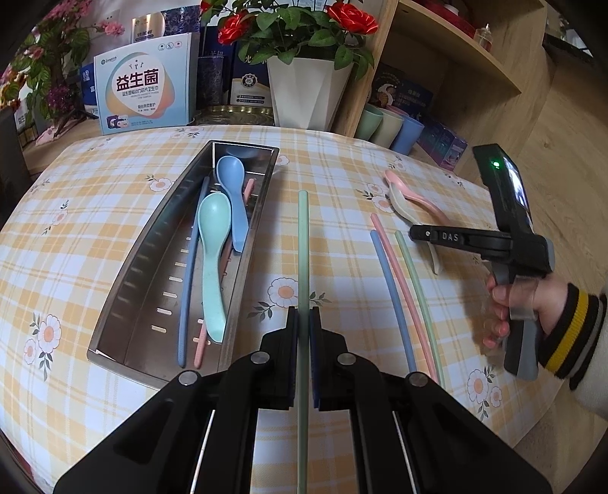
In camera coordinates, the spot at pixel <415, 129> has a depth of 18.7 in.
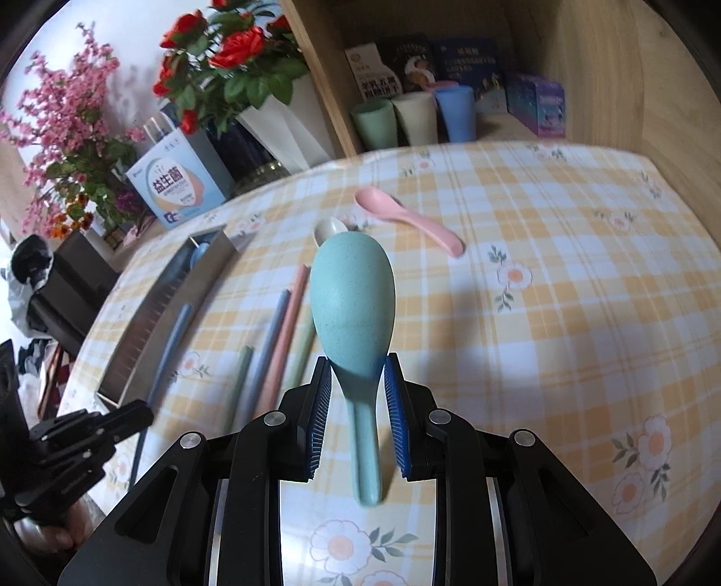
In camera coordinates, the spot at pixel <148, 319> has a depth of 12.0 in.
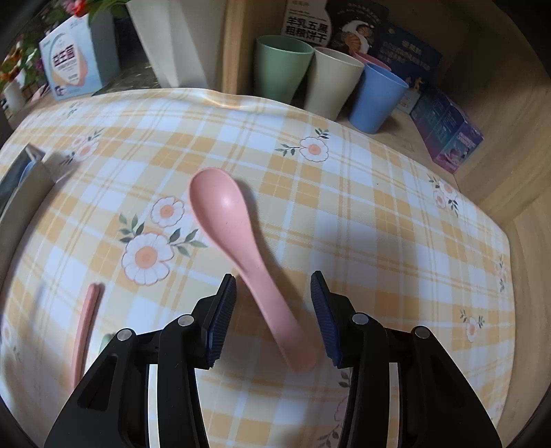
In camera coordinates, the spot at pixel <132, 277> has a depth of 4.6 in.
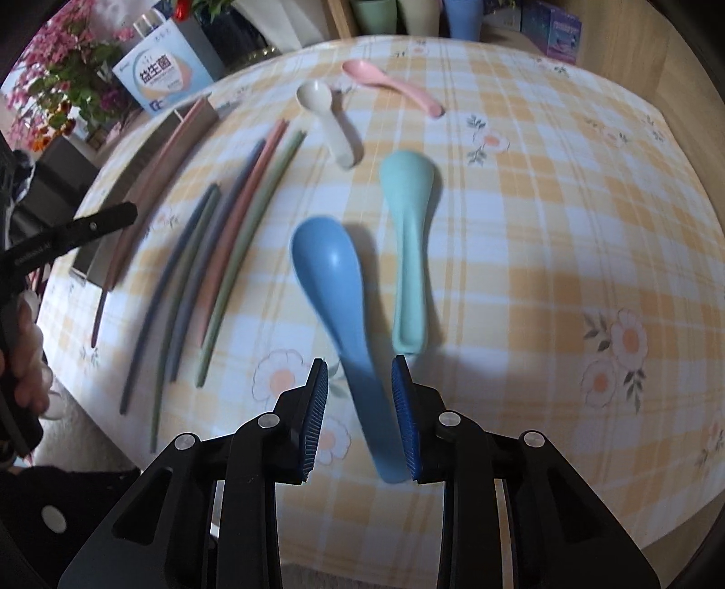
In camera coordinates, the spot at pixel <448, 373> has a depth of 5.2 in.
